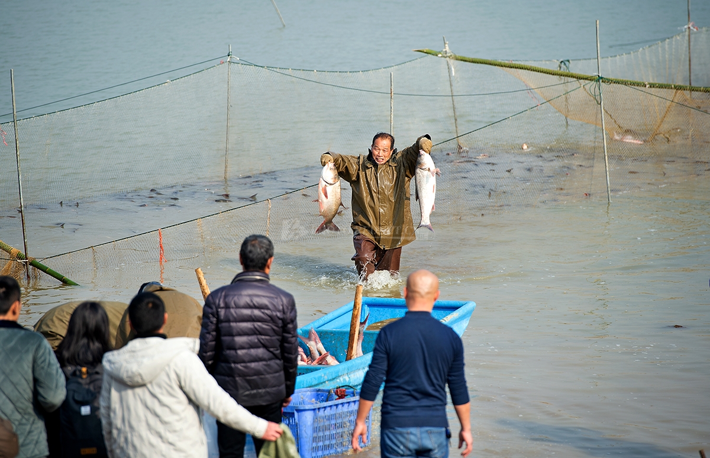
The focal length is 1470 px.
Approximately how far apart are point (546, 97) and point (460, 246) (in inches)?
188

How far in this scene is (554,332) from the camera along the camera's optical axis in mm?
12352

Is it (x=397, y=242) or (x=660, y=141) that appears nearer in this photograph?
(x=397, y=242)

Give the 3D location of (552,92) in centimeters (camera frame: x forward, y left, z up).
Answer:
(2294, -308, 213)

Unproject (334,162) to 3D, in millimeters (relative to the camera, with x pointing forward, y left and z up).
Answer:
(14391, 200, 651)

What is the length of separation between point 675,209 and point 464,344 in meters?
10.9

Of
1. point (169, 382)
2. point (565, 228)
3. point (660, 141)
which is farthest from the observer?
point (660, 141)

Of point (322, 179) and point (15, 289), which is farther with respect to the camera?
point (322, 179)

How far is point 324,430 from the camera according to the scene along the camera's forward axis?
26.3 feet

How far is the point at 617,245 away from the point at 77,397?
13.2m

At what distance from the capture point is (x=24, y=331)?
5.87m

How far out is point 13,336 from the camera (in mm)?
5801

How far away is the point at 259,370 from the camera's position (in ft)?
21.4

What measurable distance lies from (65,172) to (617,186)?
435 inches

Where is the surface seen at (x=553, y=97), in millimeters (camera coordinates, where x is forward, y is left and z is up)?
(22687, -3060, 2030)

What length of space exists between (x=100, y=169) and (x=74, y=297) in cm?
1579

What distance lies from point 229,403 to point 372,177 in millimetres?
8924

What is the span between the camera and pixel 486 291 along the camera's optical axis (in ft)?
49.8

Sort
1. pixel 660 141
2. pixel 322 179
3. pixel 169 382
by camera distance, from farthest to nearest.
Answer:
pixel 660 141
pixel 322 179
pixel 169 382

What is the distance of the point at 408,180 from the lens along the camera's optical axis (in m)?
14.6

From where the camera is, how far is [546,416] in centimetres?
923

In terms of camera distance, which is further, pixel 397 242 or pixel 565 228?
pixel 565 228

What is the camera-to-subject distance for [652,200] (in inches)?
919
